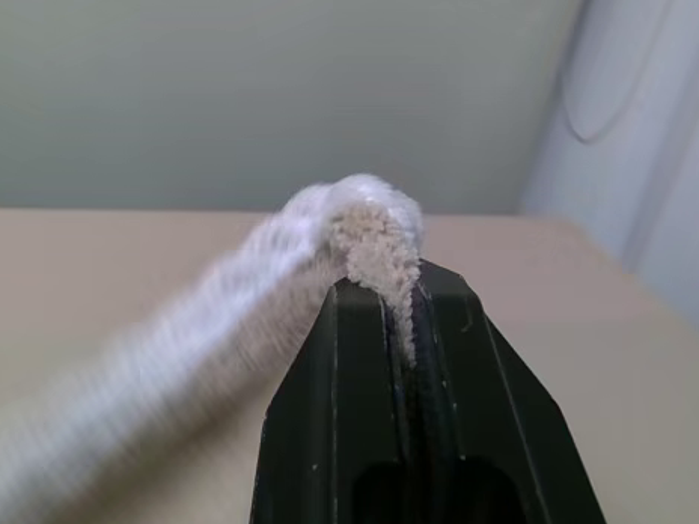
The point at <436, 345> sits 7.2 cm from the camera.
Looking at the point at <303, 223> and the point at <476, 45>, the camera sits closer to the point at <303, 223>.
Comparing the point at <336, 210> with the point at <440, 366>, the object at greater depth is the point at <336, 210>.
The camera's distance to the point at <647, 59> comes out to 75.2 cm.
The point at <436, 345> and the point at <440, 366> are 0.3 cm apart.
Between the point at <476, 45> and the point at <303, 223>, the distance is 81.0 cm.
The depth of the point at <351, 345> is 7.3 cm.
